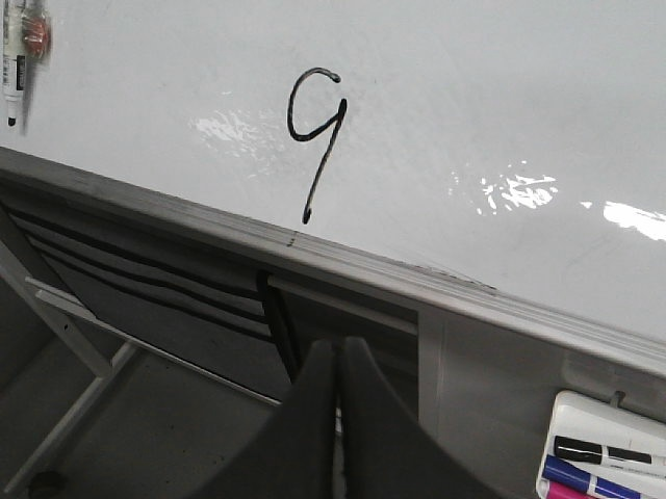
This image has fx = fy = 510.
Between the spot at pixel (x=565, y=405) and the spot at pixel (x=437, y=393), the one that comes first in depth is the spot at pixel (x=565, y=405).
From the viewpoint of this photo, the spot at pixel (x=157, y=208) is 0.384 m away.
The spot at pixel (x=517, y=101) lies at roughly 0.272 m from the camera.
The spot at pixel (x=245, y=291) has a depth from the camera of 0.495 m.
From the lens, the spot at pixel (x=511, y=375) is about 0.408 m away.
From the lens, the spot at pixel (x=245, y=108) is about 0.344 m away.
